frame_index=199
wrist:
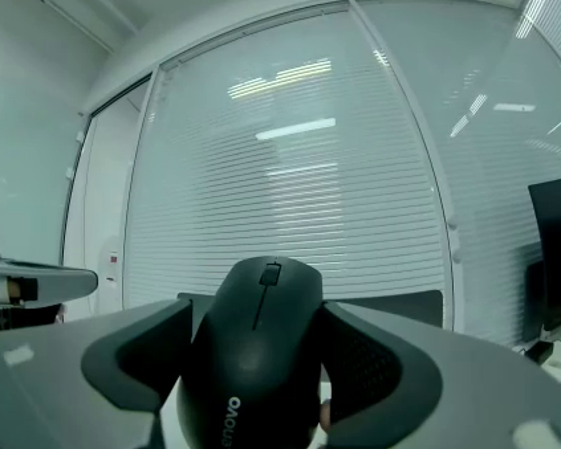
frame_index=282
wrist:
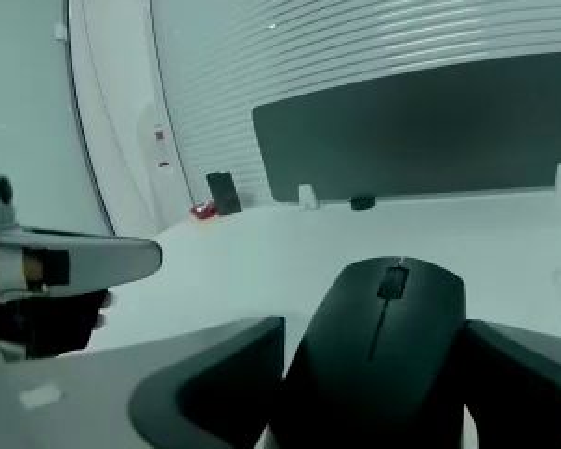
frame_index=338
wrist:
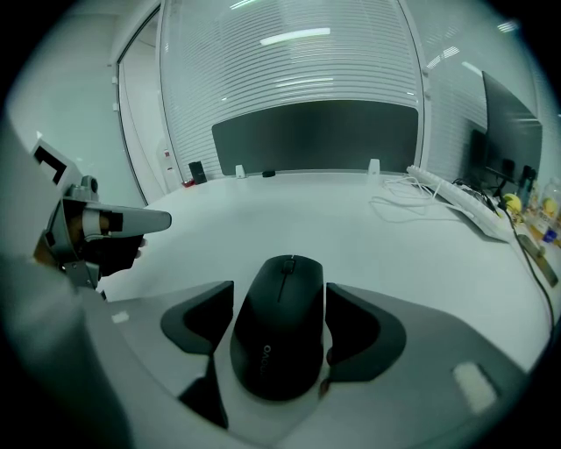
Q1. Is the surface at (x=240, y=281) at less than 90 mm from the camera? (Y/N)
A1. N

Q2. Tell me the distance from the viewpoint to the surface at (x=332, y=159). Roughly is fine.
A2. 429 mm

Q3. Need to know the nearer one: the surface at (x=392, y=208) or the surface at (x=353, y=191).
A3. The surface at (x=392, y=208)

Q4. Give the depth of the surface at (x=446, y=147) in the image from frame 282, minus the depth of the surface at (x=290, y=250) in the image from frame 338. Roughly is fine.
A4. 256 mm

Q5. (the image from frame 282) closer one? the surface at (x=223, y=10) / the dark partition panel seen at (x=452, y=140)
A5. The dark partition panel seen at (x=452, y=140)

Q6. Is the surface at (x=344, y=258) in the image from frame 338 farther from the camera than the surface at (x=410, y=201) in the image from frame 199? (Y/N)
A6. N

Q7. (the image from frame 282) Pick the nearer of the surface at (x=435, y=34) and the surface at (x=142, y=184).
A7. The surface at (x=435, y=34)

